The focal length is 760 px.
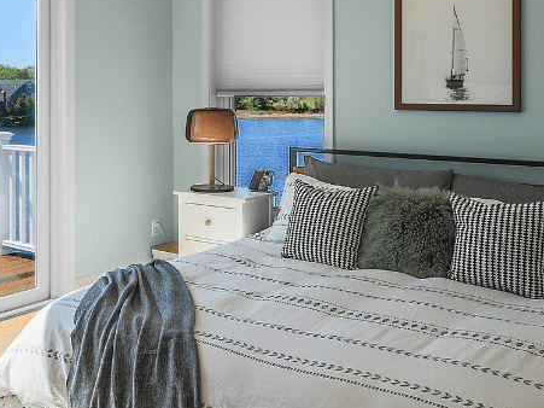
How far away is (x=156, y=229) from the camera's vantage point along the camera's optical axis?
214 inches

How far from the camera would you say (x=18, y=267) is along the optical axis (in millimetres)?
4639

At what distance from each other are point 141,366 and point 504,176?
243cm

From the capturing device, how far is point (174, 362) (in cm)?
264

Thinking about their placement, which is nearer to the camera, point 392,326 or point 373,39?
point 392,326

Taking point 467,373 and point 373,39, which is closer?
point 467,373

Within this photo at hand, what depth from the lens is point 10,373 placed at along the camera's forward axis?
313 centimetres

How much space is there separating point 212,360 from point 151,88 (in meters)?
3.01

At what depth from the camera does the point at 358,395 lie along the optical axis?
7.63 ft

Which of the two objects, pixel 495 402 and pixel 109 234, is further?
pixel 109 234

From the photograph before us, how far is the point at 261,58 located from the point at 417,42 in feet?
3.68

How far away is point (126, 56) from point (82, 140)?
0.68 metres

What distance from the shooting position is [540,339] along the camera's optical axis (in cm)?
268

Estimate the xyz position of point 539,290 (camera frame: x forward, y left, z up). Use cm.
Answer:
(328, -106, -33)

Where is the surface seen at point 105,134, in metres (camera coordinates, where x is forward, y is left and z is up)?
(4.91, 1.11, 0.46)

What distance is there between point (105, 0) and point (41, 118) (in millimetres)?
894

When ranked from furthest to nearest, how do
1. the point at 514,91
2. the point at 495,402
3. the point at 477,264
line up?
the point at 514,91
the point at 477,264
the point at 495,402

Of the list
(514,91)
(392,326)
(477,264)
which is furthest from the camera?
(514,91)

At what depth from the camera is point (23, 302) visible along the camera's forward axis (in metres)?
4.65

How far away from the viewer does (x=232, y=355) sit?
8.50 feet

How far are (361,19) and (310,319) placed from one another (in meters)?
2.37

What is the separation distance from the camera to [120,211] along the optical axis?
16.8ft

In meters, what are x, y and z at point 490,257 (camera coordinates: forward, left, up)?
(3.33, -0.89, -0.21)
